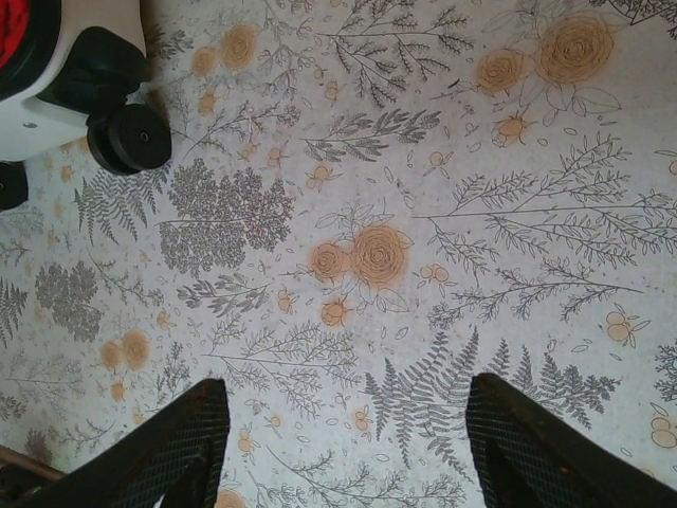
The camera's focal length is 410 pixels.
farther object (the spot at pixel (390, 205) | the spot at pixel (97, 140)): The spot at pixel (97, 140).
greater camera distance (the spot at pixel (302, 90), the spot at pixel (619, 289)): The spot at pixel (302, 90).
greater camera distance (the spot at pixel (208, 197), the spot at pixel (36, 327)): The spot at pixel (36, 327).
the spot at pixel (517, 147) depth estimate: 25 cm.
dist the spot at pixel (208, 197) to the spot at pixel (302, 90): 12 cm.
